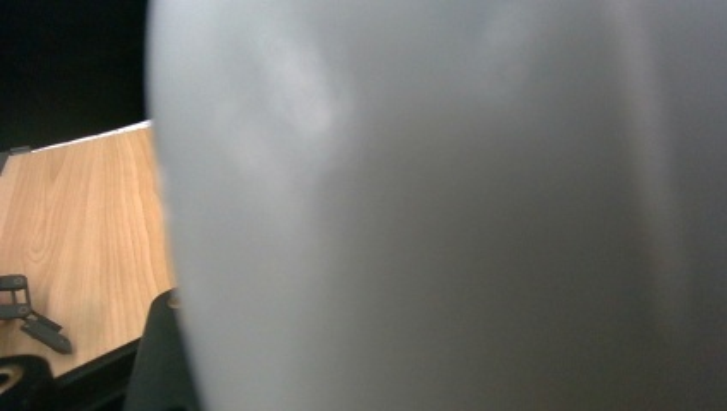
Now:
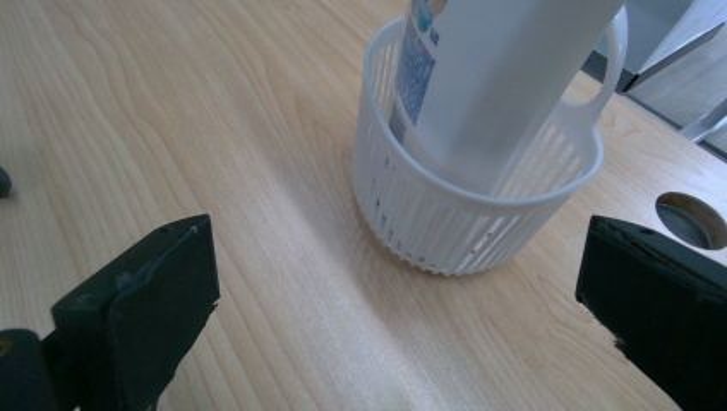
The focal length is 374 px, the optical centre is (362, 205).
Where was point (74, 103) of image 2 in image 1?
[135, 264]
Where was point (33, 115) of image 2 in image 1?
[104, 274]
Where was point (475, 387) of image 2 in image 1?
out of view
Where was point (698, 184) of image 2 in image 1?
out of view
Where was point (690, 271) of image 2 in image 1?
on the gripper
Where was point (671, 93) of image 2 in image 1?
out of view
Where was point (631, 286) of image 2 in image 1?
on the gripper
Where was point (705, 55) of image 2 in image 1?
out of view
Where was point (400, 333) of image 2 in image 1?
out of view
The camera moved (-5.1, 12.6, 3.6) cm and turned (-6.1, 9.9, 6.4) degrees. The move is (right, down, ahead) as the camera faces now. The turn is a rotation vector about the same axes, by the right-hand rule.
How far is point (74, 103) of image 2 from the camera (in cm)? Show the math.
Match in image 1: (135, 264)
Lens distortion: small
Corrected for the turn = (135, 264) rotated by (6.1, -9.9, -6.4) degrees = (47, 260)
Parallax in y = 260 - 103 = 157 px
Pixels from centre = 260 - 205 = 55 px
Depth = (focal length · move down - pixels from centre · move ahead) / parallax = (374 · 12.6 - 55 · 3.6) / 157 = (4712.4 - 198) / 157 = 4514.4 / 157 = 28.8 cm
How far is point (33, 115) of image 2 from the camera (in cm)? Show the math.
Match in image 1: (104, 274)
Lens distortion: small
Corrected for the turn = (104, 274) rotated by (6.1, -9.9, -6.4) degrees = (10, 276)
Parallax in y = 276 - 115 = 161 px
Pixels from centre = 276 - 205 = 71 px
Depth = (focal length · move down - pixels from centre · move ahead) / parallax = (374 · 12.6 - 71 · 3.6) / 161 = (4712.4 - 255.6) / 161 = 4456.8 / 161 = 27.7 cm
